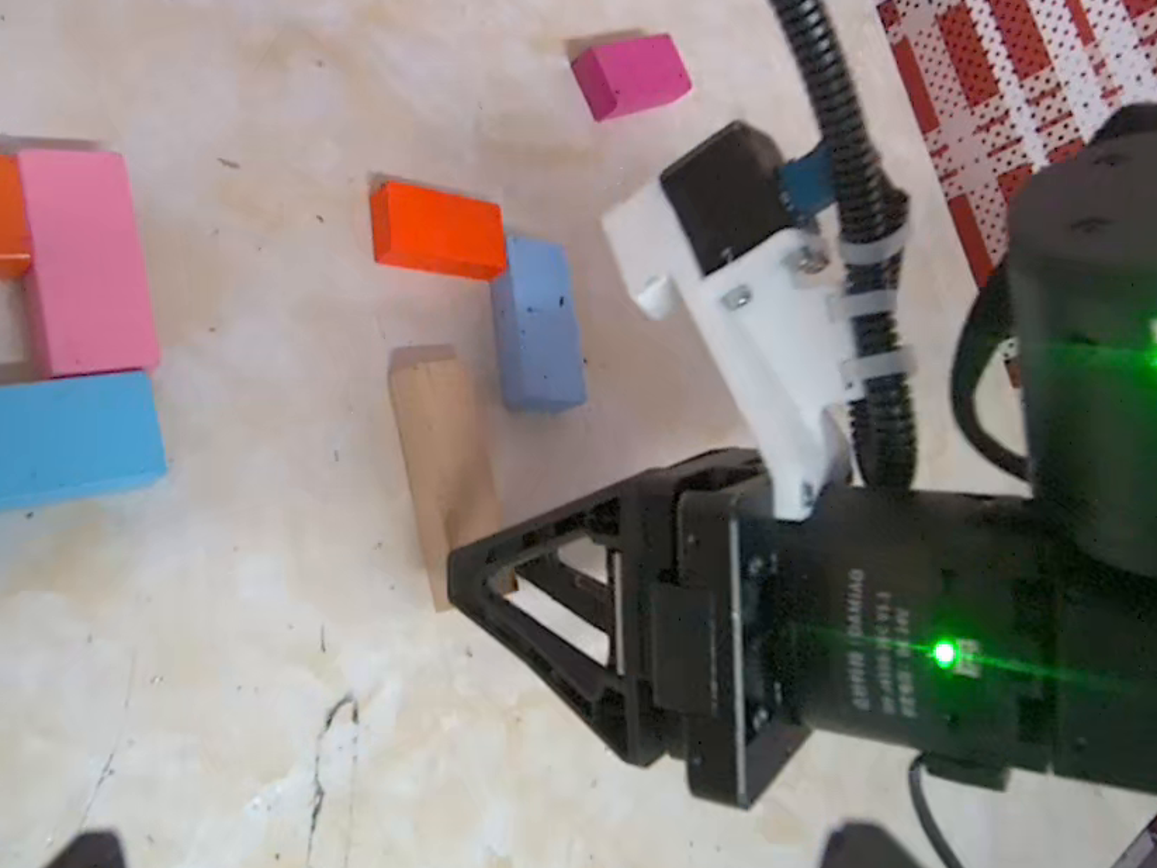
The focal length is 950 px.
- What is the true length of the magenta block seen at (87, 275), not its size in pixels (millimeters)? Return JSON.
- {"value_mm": 60}
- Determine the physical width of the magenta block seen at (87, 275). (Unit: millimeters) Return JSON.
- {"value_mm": 29}
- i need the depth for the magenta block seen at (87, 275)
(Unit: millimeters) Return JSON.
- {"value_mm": 256}
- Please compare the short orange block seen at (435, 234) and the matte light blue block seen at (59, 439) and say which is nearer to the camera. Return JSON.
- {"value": "matte light blue block"}
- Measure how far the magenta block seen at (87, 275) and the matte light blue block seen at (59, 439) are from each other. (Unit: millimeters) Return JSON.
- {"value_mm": 43}
